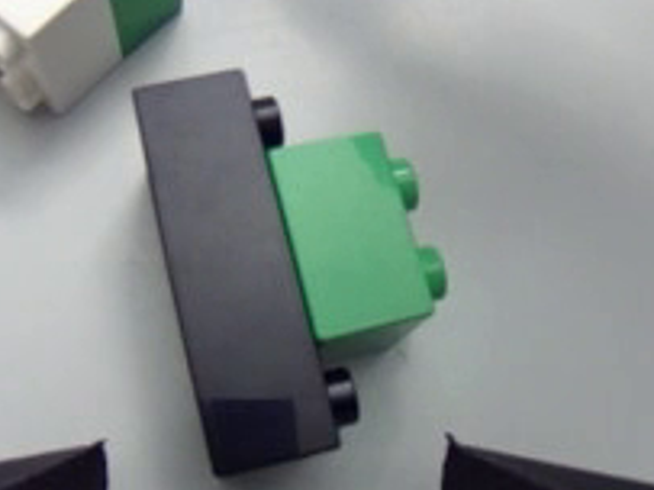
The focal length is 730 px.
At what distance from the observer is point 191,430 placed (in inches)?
5.12

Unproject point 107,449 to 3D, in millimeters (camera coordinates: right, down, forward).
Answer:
(-40, 38, 127)

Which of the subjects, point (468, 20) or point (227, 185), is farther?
point (468, 20)

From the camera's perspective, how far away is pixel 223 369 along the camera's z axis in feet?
0.34

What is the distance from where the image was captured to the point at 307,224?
0.11 meters

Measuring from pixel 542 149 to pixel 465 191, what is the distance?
0.02 meters

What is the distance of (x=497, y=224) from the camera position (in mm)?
151

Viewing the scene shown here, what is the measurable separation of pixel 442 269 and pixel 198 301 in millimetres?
39

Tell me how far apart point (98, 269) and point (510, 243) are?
0.08 meters

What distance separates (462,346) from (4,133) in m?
0.10

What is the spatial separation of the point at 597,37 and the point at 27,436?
0.16 meters

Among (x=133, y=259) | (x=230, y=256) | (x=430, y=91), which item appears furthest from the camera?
(x=430, y=91)

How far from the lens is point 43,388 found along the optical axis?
5.05 inches

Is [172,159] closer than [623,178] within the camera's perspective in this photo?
Yes

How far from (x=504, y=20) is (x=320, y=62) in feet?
0.16

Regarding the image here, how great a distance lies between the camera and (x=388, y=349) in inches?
5.40

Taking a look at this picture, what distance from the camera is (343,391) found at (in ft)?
0.35

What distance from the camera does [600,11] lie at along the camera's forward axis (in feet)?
0.57

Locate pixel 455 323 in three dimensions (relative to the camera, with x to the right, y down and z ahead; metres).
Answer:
(0.026, 0.015, 0.143)

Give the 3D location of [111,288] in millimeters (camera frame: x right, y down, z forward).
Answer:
(-41, 8, 136)

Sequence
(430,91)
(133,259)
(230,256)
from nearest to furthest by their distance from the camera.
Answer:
(230,256), (133,259), (430,91)

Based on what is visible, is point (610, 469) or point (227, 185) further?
point (610, 469)

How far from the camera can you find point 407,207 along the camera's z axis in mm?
120
